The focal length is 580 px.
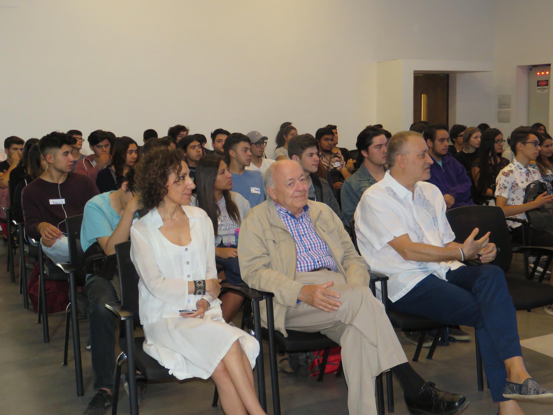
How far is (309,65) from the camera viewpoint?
385 inches

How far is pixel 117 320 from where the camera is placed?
13.5ft

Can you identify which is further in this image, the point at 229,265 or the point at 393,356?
the point at 229,265

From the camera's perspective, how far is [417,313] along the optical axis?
2763 mm

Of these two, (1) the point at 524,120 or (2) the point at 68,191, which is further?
(1) the point at 524,120

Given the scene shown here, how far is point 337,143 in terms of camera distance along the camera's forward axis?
357 inches

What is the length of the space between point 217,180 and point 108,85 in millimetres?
5484

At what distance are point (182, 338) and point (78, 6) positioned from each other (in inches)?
277

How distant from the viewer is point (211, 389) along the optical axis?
305cm

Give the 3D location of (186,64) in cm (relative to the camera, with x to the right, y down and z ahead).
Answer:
(-136, -216, 885)

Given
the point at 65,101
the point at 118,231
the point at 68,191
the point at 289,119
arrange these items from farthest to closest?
the point at 289,119 > the point at 65,101 > the point at 68,191 > the point at 118,231

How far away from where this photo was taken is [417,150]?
2.98m

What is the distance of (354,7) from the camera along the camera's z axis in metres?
10.1

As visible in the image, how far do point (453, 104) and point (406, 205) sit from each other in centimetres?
883

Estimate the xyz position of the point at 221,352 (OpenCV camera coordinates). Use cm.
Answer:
(-22, 58, 233)

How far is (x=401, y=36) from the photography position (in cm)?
1049

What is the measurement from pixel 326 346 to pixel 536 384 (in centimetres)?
89

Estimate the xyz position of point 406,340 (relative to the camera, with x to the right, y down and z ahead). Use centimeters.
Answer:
(82, 84, 365)

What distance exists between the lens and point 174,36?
873 cm

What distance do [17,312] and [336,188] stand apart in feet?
10.9

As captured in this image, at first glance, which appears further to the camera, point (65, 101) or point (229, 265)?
point (65, 101)

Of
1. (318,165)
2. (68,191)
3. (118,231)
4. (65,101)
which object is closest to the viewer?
(118,231)

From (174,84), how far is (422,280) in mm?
6765
